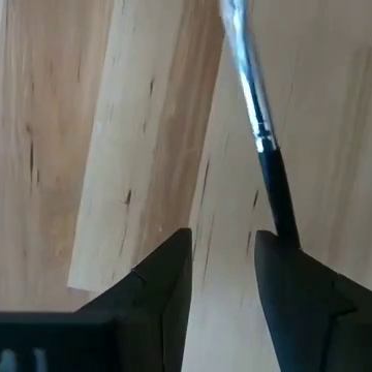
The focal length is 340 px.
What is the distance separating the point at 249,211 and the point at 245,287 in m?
0.030

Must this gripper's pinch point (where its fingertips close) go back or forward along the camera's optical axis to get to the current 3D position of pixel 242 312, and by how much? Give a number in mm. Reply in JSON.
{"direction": "forward", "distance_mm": 21}

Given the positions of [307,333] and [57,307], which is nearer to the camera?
[307,333]

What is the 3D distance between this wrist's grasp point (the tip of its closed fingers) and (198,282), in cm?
3.0

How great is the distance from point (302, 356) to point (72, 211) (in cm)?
9.9

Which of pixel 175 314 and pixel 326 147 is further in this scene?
pixel 326 147

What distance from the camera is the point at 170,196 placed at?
0.131 m

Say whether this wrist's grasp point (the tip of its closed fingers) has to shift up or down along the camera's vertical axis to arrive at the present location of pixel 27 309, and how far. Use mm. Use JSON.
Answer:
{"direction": "down", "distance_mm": 31}

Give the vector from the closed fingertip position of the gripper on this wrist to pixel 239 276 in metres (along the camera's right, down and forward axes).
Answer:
(0.007, 0.015, 0.021)

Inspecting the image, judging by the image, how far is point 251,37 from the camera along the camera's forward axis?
0.125 m

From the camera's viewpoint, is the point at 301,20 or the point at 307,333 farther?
the point at 301,20

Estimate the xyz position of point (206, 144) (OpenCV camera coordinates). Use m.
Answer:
(0.008, -0.016, 0.129)

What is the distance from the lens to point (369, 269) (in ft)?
0.407

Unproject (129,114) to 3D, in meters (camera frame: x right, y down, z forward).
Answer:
(-0.022, -0.028, 0.131)

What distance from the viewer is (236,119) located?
12.7cm

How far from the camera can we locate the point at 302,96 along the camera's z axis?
0.407 ft

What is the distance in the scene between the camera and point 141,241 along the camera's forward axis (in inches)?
5.24

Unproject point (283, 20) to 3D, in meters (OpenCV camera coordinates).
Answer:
(0.037, -0.062, 0.124)

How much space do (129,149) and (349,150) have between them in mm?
84

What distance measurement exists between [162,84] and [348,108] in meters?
0.071

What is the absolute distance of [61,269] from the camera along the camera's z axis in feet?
0.450

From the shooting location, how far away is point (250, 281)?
0.424 ft

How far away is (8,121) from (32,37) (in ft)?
0.113

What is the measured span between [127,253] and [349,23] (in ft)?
0.400

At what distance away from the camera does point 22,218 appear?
0.452 ft
